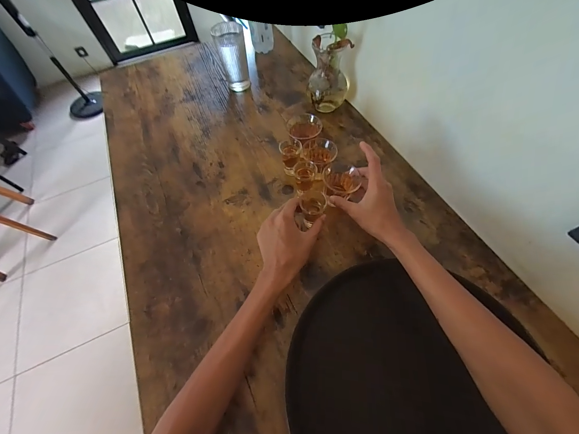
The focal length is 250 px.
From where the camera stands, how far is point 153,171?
22.49 inches

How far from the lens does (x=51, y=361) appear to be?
1.279 metres

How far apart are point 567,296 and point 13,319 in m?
2.288

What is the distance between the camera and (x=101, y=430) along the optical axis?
125.2 cm

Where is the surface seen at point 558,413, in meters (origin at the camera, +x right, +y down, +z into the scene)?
(0.223, 0.163, 0.207)

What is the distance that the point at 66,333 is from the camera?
1.407 meters

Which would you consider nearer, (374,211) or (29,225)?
(374,211)

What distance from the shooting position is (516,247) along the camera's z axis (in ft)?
1.251

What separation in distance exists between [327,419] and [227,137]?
0.577 meters

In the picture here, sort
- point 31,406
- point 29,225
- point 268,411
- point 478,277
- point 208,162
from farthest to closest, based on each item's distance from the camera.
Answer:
point 29,225
point 31,406
point 208,162
point 478,277
point 268,411

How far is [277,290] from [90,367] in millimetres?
1549

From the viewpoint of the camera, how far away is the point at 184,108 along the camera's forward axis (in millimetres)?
671

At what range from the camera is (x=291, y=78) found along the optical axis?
0.718m

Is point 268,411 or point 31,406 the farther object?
point 31,406

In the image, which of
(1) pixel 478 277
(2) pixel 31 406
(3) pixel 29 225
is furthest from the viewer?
(3) pixel 29 225

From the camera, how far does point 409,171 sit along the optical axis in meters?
0.523

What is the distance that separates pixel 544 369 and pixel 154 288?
1.672 feet

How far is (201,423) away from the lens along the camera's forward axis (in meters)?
0.277

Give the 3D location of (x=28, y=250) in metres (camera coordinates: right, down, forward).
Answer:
(-1.805, 0.230, 1.729)

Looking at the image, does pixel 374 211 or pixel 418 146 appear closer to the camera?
pixel 374 211

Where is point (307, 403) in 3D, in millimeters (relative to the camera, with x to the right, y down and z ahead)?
(24, 247, 331)

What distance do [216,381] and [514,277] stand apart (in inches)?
18.72

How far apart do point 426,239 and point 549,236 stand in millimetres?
153
